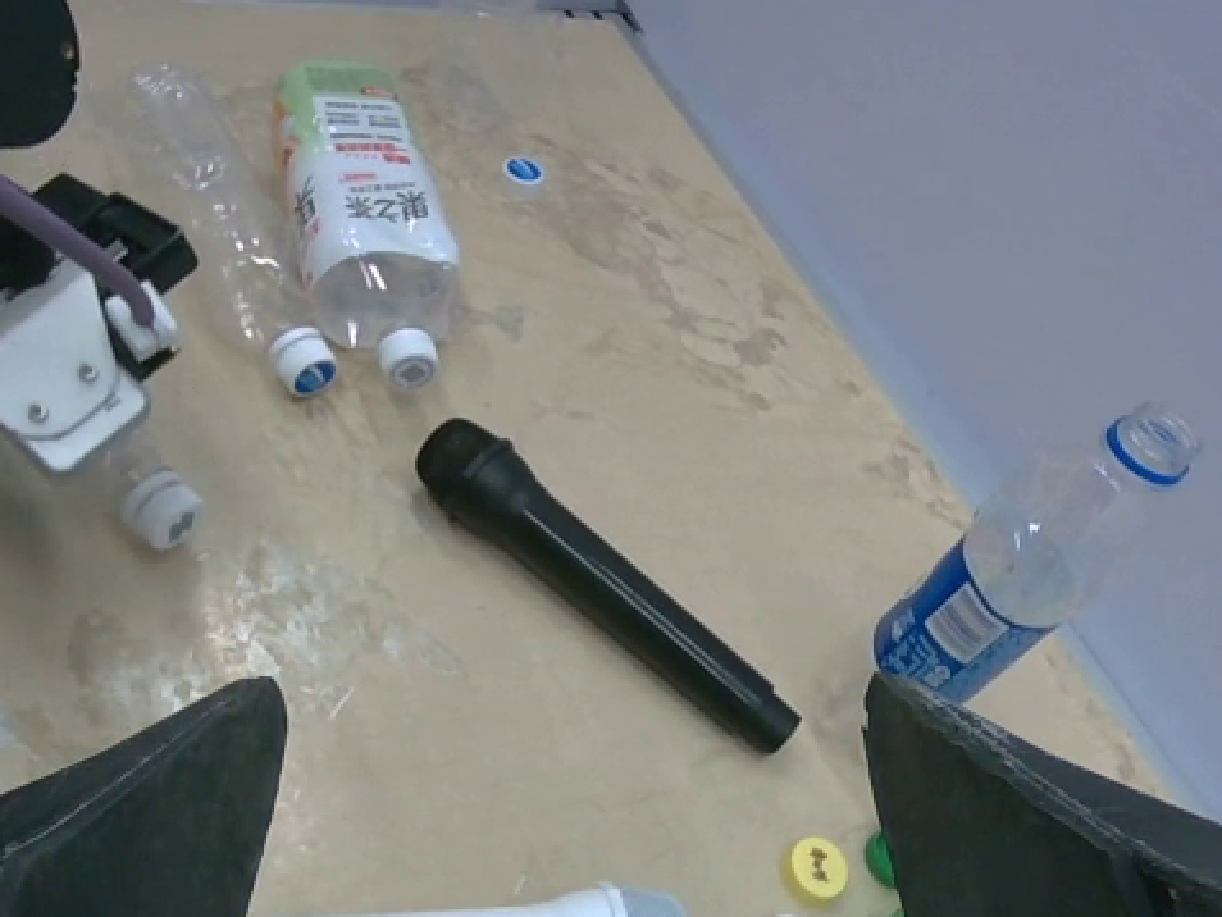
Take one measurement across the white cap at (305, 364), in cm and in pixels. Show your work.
Physical size ≈ 3.4 cm
Endpoints: (287, 334), (321, 391)
Apparent size = √((321 − 287)² + (391 − 334)²) = 66 px
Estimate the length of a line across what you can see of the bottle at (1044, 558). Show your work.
Physical size ≈ 5.3 cm
Endpoints: (988, 502), (1084, 598)
Apparent size = √((1084 − 988)² + (598 − 502)²) = 136 px
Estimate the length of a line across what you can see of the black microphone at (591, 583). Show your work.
Physical size ≈ 22.9 cm
Endpoints: (433, 436), (771, 750)
Apparent size = √((771 − 433)² + (750 − 436)²) = 461 px
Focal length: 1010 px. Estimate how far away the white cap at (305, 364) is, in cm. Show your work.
Depth = focal length × physical size / apparent size = 1010 × 3.4 / 66 = 52.0 cm
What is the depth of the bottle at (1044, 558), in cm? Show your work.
Depth = focal length × physical size / apparent size = 1010 × 5.3 / 136 = 39.4 cm
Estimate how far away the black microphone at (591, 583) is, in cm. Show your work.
Depth = focal length × physical size / apparent size = 1010 × 22.9 / 461 = 50.2 cm
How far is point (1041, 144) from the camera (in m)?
0.592
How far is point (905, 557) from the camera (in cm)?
61.3
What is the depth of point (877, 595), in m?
0.588
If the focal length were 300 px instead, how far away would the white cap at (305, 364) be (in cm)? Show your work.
Depth = focal length × physical size / apparent size = 300 × 3.4 / 66 = 15.5 cm
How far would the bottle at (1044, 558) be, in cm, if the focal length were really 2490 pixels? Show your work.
Depth = focal length × physical size / apparent size = 2490 × 5.3 / 136 = 97.0 cm
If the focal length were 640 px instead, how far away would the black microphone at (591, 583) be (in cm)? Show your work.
Depth = focal length × physical size / apparent size = 640 × 22.9 / 461 = 31.8 cm
